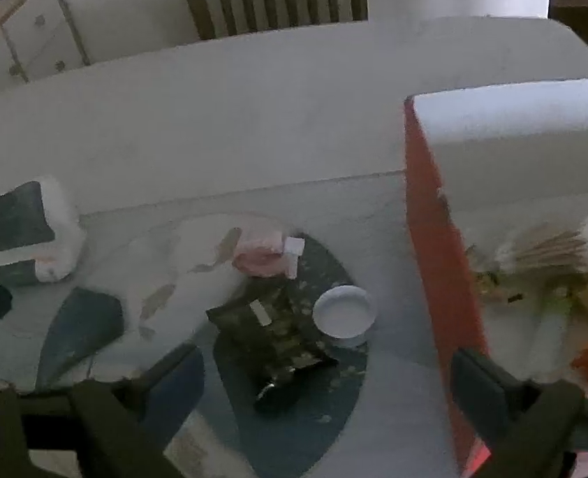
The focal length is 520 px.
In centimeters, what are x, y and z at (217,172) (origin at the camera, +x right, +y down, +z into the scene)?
(-6.9, -5.9, 46.5)

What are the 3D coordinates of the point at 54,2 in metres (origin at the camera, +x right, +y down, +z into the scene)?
(-0.624, -0.599, 1.135)

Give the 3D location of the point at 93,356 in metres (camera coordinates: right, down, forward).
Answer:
(-0.147, 0.085, 0.354)

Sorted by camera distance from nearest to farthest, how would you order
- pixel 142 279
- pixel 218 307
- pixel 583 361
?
pixel 583 361 → pixel 218 307 → pixel 142 279

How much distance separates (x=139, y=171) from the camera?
19.17 inches

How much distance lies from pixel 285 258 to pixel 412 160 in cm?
11.2

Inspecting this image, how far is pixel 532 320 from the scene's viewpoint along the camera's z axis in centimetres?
30.1

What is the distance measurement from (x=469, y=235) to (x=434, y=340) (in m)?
0.089

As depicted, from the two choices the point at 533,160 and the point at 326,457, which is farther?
the point at 533,160

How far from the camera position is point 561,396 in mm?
85

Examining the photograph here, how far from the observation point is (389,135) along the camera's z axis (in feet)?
1.505

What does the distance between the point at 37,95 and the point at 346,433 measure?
62.0 centimetres

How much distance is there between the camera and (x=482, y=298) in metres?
0.316

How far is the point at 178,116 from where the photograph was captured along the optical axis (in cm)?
53.8

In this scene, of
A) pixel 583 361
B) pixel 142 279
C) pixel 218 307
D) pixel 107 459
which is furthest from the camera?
pixel 142 279

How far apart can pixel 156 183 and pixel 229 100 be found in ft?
0.437

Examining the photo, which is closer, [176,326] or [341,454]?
[341,454]

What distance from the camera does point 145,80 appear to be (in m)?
0.606

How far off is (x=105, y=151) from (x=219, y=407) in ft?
1.069

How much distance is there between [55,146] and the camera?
55.2 centimetres

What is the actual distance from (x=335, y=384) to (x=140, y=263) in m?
0.191

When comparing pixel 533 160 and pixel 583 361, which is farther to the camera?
pixel 533 160

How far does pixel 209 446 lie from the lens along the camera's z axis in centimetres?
29.6
